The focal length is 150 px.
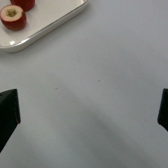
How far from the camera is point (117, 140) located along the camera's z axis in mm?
142

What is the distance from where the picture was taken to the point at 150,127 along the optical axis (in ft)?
0.495

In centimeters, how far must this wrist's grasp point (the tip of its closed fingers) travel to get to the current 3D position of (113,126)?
5.5

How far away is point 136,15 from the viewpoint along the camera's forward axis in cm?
21.3

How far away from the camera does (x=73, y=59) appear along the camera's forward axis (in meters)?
0.174

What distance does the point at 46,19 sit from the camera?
0.192 meters

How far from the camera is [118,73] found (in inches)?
6.81

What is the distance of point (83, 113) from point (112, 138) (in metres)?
0.035

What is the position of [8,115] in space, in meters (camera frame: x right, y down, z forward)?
(-0.039, 0.016, 0.076)

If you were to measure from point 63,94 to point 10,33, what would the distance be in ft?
0.330

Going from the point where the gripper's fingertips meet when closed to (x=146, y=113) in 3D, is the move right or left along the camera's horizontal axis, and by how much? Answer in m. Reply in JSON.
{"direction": "right", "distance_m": 0.060}

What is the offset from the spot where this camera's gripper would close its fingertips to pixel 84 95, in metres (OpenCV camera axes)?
(-0.002, 0.005, 0.045)

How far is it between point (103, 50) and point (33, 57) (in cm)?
8.2

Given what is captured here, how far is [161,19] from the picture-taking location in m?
0.215

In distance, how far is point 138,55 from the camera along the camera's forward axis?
18.6 centimetres

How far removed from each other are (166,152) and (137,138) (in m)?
0.028

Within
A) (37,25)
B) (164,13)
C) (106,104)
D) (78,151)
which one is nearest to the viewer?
(78,151)

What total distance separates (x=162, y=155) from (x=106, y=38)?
13.9cm

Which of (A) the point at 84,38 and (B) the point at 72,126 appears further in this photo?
(A) the point at 84,38

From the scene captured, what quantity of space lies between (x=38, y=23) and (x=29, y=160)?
155 mm

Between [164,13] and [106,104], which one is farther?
[164,13]

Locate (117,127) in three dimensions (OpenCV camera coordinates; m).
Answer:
(0.032, 0.042, 0.147)

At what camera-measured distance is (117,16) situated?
210 millimetres

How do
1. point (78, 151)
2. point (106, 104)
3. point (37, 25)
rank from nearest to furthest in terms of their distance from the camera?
point (78, 151), point (106, 104), point (37, 25)

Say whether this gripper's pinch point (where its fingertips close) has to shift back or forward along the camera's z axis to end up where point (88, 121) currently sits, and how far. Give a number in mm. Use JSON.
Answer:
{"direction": "forward", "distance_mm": 34}

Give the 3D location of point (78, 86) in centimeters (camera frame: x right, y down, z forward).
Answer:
(-0.6, 0.3, 16.1)

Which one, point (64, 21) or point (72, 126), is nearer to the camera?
point (72, 126)
